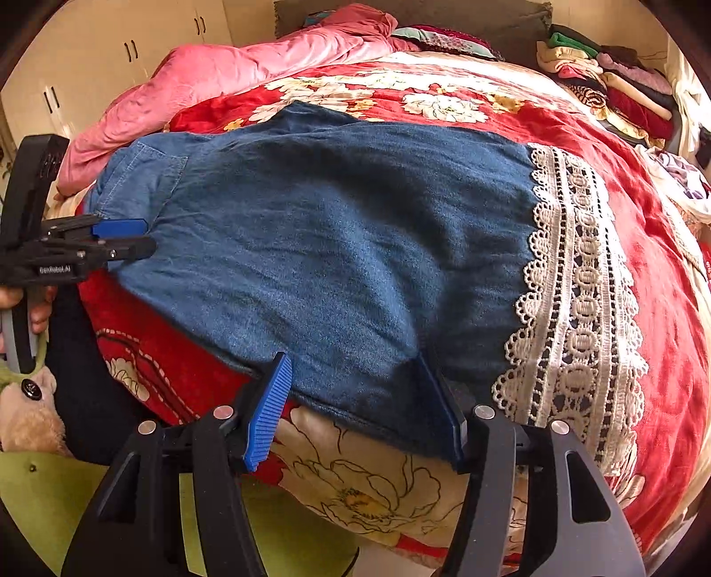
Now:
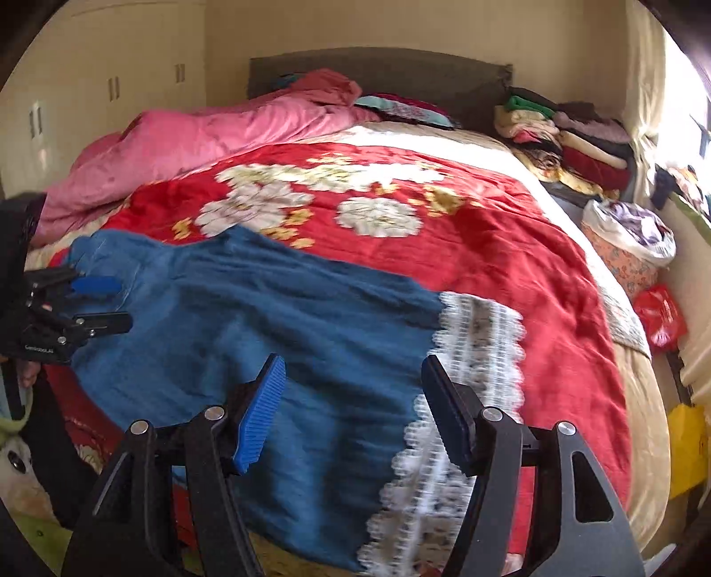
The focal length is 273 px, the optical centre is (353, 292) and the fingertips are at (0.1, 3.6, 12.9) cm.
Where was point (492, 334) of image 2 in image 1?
[587, 181]
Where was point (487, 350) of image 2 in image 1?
[587, 197]
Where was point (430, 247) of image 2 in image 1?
[502, 131]
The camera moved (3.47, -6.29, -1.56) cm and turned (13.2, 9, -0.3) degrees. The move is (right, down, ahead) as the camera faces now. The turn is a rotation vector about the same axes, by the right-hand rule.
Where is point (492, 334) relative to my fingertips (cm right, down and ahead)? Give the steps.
Match in image 1: (587, 181)
Lens distortion: too large to triangulate
Depth by eye ~ 17.3 cm
Right of the camera ~ 9.8 cm
Down from the camera ~ 3.0 cm
Offset = (right, down, depth) - fingertips = (9.8, 3.0, 17.3) - (0.1, 3.6, 12.9) = (9.7, -0.6, 4.4) cm
Would the fingertips close on that exact spot? no
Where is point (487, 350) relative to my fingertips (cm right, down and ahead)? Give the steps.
Match in image 1: (587, 197)
Lens distortion: too large to triangulate
Depth by eye ~ 16.5 cm
Right of the camera ~ 9.0 cm
Down from the camera ~ 3.9 cm
Offset = (right, down, depth) - fingertips = (9.0, 3.9, 16.5) - (0.1, 3.6, 12.9) = (8.9, 0.3, 3.6) cm
Would the fingertips close on that exact spot? no
